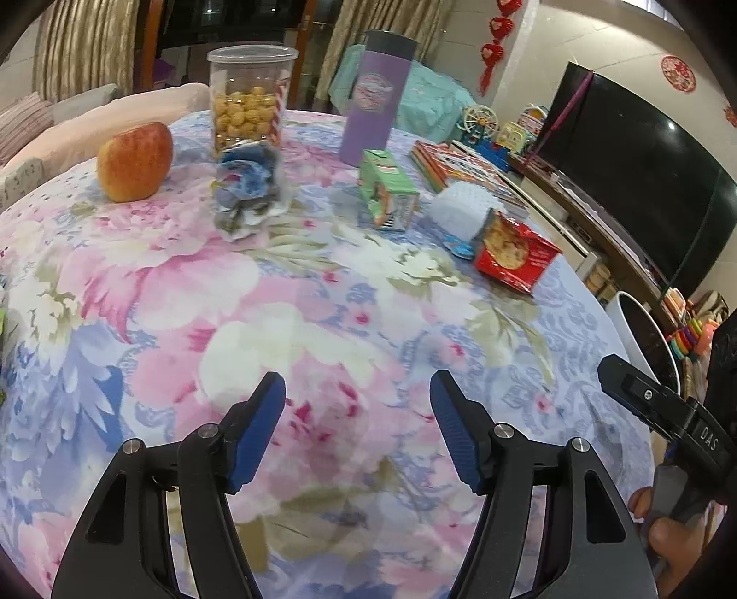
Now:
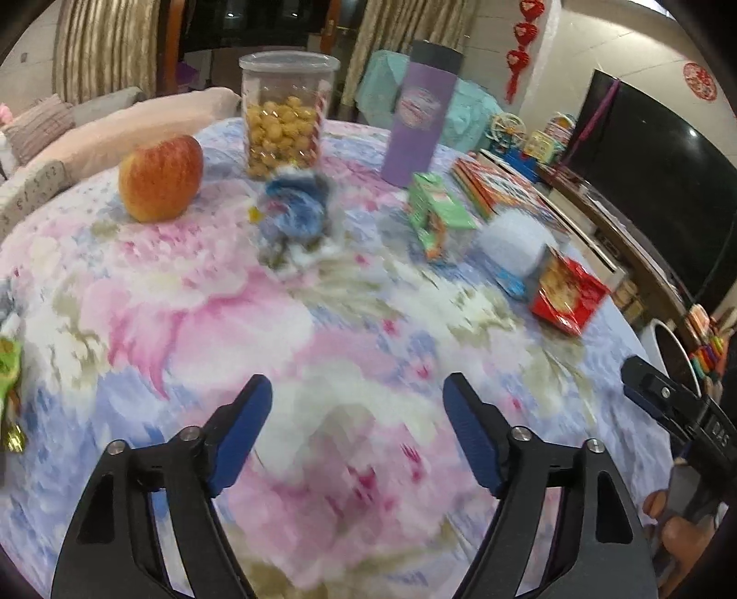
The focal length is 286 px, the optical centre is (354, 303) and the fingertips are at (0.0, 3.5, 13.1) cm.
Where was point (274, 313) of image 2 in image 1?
[225, 267]
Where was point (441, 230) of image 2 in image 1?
[386, 196]
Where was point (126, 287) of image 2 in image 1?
[100, 253]
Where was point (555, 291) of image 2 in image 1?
[501, 250]
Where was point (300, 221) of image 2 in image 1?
[250, 187]
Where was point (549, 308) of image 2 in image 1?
[494, 265]
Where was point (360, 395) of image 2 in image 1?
[298, 335]
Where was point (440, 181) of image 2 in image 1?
[389, 156]
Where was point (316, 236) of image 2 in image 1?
[265, 200]
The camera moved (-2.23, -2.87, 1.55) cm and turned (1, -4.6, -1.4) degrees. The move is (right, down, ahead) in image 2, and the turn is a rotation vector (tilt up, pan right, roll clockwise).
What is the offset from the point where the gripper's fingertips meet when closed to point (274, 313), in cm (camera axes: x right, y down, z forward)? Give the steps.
In image 1: (225, 267)
Lens distortion: too large to triangulate
Estimated depth ~ 17.0 cm
Right of the camera = (x - centre x) * depth / focal length = (274 - 354) * 17.0 / 286 = -4.8 cm
Down from the camera = (y - centre y) * depth / focal length = (313 - 303) * 17.0 / 286 = 0.6 cm
From the fingertips = (right, down, depth) - fingertips = (-4.8, 0.6, 17.0) - (0.0, 3.5, 13.1) = (-4.8, -2.9, 3.9) cm
Between the fingers? no
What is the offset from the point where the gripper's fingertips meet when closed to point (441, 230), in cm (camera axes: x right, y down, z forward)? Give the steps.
In image 1: (386, 196)
Lens distortion: too large to triangulate
Estimated depth ~ 21.8 cm
Right of the camera ~ 7.0 cm
Down from the camera ~ -5.9 cm
From the fingertips = (right, down, depth) - fingertips = (7.0, -5.9, 21.8) - (0.0, 3.5, 13.1) = (7.0, -9.4, 8.7) cm
Between the fingers? no
